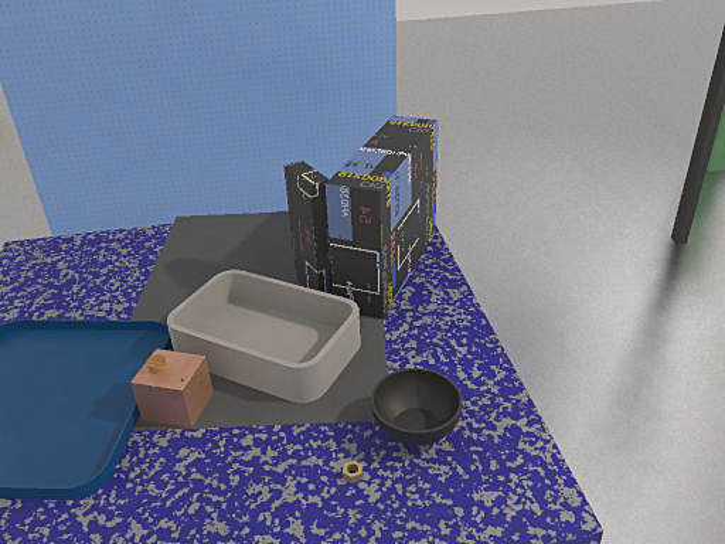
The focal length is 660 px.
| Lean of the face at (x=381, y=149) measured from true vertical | 90° |
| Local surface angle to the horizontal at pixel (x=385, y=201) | 90° |
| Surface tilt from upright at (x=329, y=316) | 1° |
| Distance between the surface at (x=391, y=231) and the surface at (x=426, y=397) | 23.3 centimetres |
